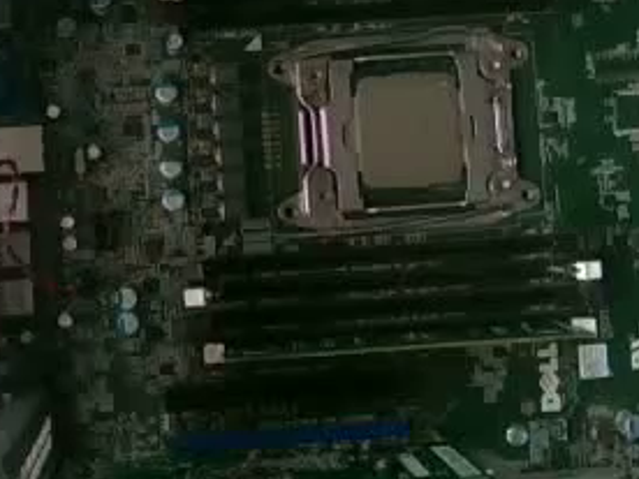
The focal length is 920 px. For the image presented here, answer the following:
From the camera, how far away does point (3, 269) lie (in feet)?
1.08

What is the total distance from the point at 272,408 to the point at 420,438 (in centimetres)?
5.7

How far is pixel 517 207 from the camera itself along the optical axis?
0.37 metres

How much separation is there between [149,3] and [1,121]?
0.07 metres

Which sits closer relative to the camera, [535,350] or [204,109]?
[204,109]

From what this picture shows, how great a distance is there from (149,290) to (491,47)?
0.16 metres

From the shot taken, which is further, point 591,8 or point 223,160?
point 591,8

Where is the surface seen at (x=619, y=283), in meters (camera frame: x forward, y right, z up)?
(0.384, 0.116, -0.016)

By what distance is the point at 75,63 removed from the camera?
1.127ft

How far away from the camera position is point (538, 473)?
37.8 cm

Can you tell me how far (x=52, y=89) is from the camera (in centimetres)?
34.2

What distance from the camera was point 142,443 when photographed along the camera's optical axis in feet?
1.16

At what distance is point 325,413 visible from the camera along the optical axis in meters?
0.37

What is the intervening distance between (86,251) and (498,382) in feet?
0.55

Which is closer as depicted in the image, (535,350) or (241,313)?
(241,313)

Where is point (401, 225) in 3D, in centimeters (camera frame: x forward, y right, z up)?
(36.6, 3.1, 0.6)

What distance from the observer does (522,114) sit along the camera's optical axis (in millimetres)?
374

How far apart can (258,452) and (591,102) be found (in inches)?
7.46

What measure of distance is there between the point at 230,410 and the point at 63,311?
7.5cm

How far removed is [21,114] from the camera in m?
0.34

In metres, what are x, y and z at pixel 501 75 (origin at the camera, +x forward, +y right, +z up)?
(0.366, 0.070, 0.064)
